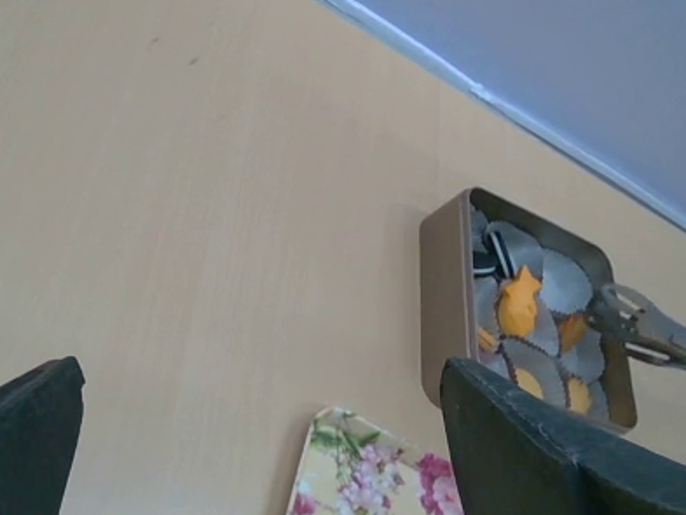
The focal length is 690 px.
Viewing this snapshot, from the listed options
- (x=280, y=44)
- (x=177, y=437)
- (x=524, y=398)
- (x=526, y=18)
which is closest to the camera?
(x=524, y=398)

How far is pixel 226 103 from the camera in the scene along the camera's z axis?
1.759ft

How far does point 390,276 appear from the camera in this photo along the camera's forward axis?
55.7cm

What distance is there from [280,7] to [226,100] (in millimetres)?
141

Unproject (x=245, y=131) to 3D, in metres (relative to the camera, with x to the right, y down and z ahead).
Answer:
(-0.077, -0.098, 0.535)

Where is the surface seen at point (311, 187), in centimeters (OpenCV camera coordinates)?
(-2.6, -5.5, 55.0)

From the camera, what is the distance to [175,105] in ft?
1.66

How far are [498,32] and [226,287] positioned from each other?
1.410ft

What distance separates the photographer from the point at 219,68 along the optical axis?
1.801ft

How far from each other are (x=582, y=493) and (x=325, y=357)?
1.331 feet

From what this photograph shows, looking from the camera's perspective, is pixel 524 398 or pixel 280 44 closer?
pixel 524 398

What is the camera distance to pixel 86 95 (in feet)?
1.53

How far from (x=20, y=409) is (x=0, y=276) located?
301 millimetres

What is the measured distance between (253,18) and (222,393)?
34.3cm

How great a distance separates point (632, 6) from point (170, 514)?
2.029ft

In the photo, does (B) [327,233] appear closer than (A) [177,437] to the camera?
No

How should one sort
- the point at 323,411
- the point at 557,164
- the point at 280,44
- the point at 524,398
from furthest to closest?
1. the point at 557,164
2. the point at 280,44
3. the point at 323,411
4. the point at 524,398

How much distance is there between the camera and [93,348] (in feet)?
1.28

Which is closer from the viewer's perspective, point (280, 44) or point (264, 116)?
point (264, 116)

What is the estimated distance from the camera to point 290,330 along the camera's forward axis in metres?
0.48

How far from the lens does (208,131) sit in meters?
0.51

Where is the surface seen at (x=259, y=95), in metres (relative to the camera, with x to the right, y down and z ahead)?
(-0.069, -0.132, 0.562)

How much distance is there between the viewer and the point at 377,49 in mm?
686
